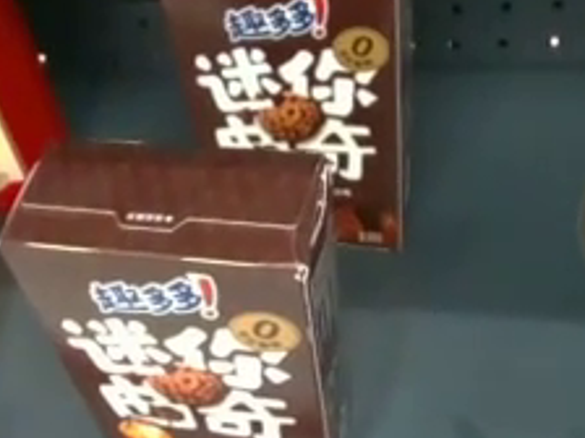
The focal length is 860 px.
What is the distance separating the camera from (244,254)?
0.22 m

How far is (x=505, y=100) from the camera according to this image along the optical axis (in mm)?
477

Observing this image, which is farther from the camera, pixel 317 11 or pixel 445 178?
pixel 445 178

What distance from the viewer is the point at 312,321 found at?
0.24m

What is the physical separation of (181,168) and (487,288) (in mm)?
199

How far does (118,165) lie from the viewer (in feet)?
0.81

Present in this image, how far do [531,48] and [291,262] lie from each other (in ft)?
1.01

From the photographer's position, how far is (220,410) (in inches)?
11.28

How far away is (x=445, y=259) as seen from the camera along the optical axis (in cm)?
41.0

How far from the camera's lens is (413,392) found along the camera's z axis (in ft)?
1.20

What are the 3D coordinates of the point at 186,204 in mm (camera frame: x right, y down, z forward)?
(-29, -4, 235)

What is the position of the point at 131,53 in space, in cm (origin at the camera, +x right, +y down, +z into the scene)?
(-9.5, -9.8, 50.1)

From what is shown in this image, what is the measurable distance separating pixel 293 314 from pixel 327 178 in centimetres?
3.9

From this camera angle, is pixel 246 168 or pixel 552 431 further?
pixel 552 431

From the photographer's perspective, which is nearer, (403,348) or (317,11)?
(317,11)

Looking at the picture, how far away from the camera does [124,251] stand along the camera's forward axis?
0.23m

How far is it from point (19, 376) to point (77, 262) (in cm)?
17.5

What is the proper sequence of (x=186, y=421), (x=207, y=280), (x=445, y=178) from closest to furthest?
(x=207, y=280)
(x=186, y=421)
(x=445, y=178)

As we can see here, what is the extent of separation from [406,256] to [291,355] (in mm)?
171

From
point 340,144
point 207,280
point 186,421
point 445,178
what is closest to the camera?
point 207,280

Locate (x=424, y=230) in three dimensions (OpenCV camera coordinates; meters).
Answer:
(0.062, 0.006, 0.423)

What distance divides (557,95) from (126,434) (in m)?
0.29

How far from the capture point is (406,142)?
14.73 inches
